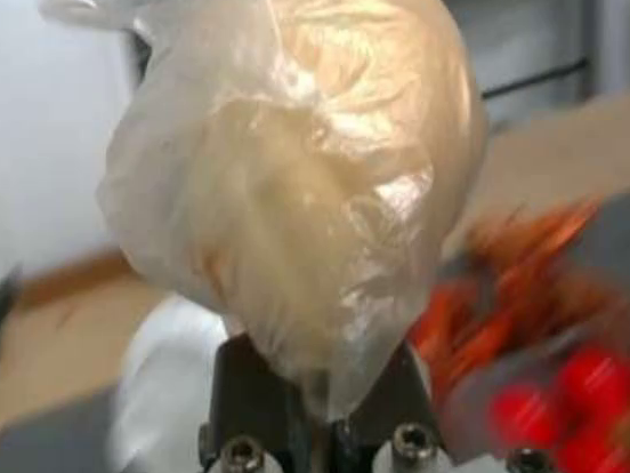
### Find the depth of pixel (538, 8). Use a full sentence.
The estimated depth of pixel (538, 8) from the camera is 3.247 m.

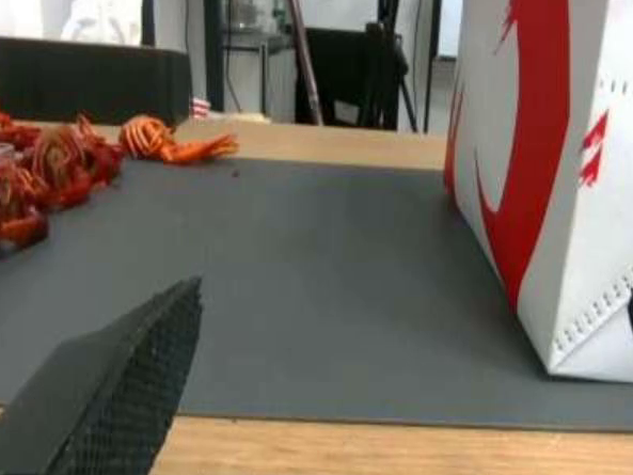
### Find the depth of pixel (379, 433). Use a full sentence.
The estimated depth of pixel (379, 433) from the camera is 0.187 m.

